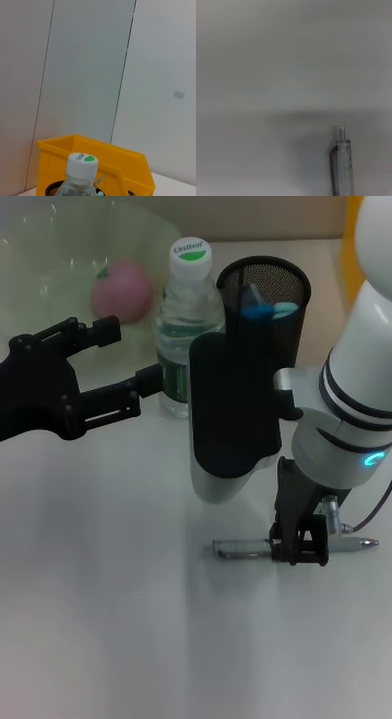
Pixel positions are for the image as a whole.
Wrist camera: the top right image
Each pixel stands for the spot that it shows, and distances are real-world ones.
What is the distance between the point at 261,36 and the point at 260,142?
0.083 m

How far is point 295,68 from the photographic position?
195 mm

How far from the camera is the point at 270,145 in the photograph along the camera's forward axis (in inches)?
7.31

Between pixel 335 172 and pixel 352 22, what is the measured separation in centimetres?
11.9

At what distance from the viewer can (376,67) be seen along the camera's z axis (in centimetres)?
19.9

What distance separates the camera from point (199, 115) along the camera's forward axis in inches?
7.29

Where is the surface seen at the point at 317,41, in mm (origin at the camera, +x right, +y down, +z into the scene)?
(18, -45, 199)

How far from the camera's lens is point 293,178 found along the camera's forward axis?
0.184 metres

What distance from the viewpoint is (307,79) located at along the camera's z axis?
0.194 metres

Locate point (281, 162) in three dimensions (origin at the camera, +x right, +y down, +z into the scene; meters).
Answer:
(-0.010, 0.048, 0.185)

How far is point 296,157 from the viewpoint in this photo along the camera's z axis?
0.610 feet

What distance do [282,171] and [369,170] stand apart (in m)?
0.065

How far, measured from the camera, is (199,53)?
19.1 centimetres

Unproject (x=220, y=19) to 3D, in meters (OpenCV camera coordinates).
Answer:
(-0.058, -0.062, 0.196)

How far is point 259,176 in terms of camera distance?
18.3 centimetres

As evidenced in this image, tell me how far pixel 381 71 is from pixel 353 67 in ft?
0.071

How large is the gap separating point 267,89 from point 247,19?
0.059 m
